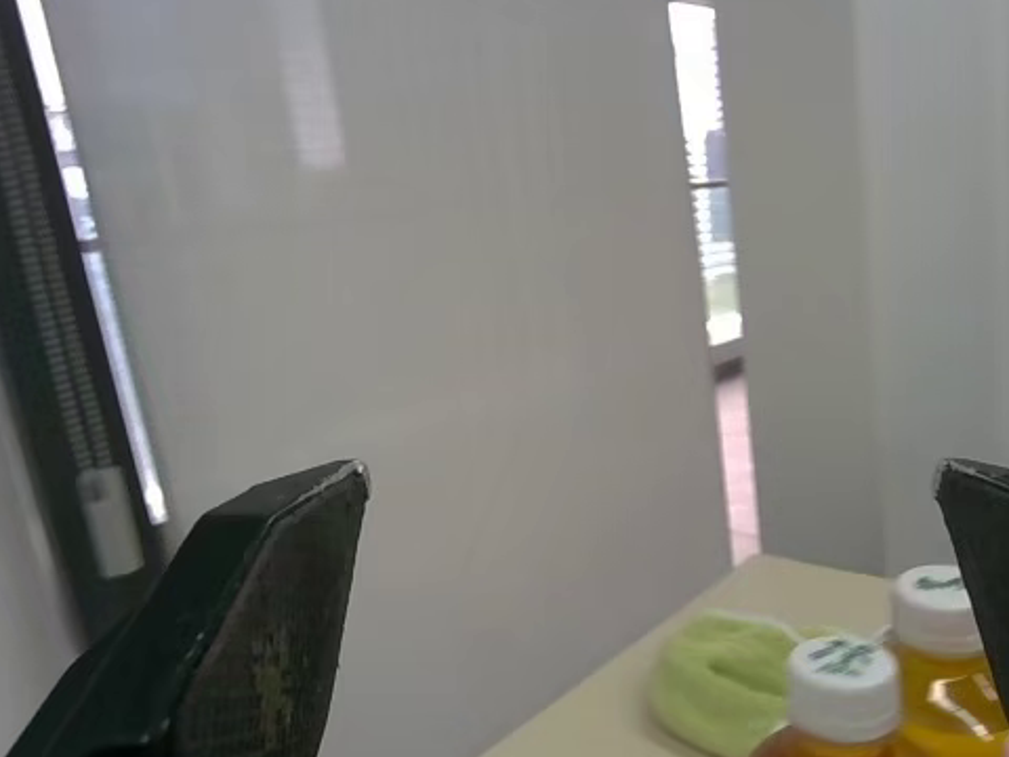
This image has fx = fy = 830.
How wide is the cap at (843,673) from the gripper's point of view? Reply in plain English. The cap at (843,673) is roughly 2.7 centimetres across.
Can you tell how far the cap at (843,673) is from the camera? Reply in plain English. Seen from the camera, the cap at (843,673) lies at a depth of 21.4 centimetres.
